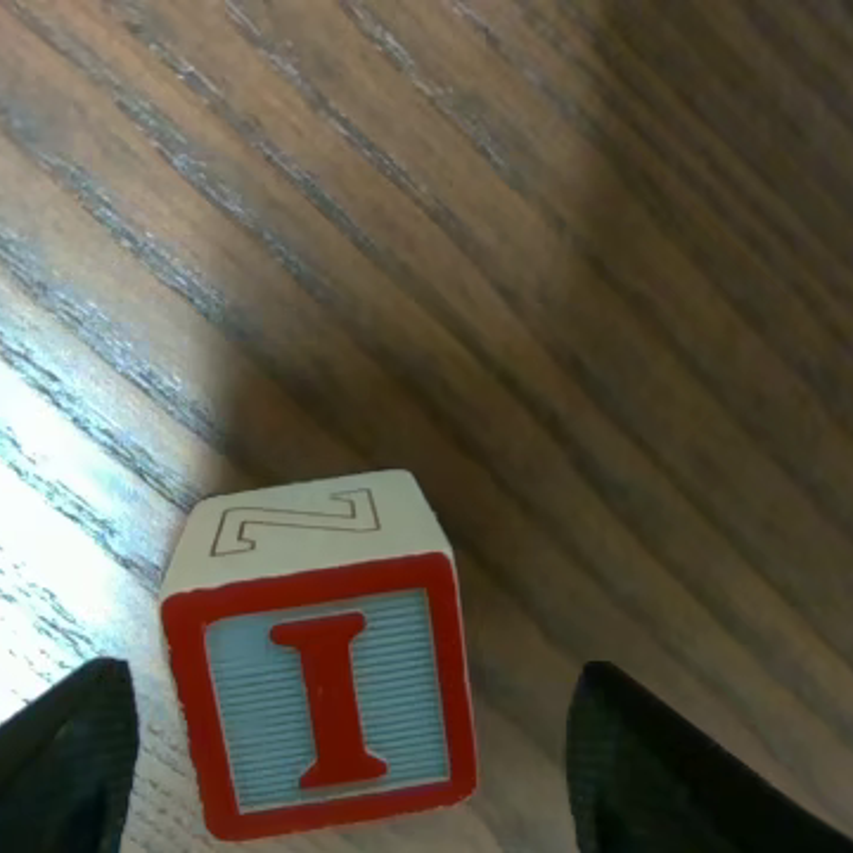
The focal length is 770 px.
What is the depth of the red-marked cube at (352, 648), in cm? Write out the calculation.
True size ≈ 2.9 cm
Edges: (176, 677), (461, 631)
Size in the image = √((461 - 176)² + (677 - 631)²) = 289 px
Depth = focal length · true size / size in the image = 770 · 2.9 / 289 = 7.7 cm
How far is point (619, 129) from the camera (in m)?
0.099
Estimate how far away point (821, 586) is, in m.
0.116
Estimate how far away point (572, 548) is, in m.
0.111
